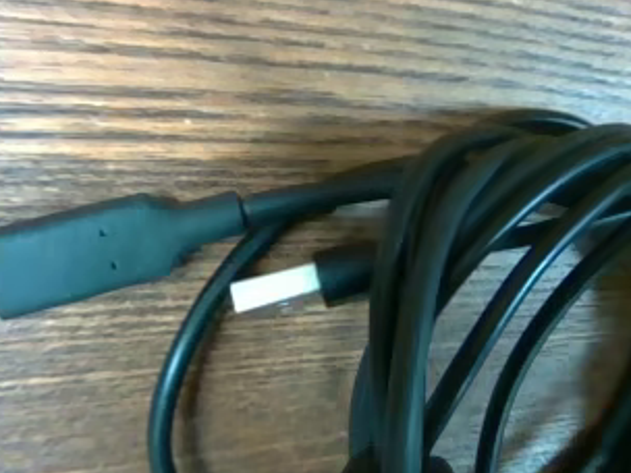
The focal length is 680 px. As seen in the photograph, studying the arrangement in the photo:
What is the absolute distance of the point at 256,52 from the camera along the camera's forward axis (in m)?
0.105

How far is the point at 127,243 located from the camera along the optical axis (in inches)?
3.87

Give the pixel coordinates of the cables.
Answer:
[611, 312]

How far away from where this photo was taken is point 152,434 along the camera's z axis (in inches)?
4.08

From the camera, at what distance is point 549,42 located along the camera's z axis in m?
0.119

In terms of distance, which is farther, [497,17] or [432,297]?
[497,17]

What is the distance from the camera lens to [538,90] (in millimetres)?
120

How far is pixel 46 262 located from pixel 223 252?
2.5cm

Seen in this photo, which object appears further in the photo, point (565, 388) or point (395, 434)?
point (565, 388)

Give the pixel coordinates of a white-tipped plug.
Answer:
(283, 289)

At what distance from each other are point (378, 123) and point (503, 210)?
0.029m

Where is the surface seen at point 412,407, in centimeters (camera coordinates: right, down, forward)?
(1.2, 2.1, 8.1)

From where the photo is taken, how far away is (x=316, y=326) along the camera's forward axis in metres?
0.113

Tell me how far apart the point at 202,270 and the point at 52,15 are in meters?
0.041

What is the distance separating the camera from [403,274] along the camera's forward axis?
0.095 m

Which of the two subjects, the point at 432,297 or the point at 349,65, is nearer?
the point at 432,297

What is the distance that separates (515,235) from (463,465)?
0.147ft

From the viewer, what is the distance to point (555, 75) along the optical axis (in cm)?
12.1

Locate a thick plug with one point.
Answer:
[50, 262]

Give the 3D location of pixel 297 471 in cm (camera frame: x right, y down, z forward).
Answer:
(-0.3, 4.0, 11.5)
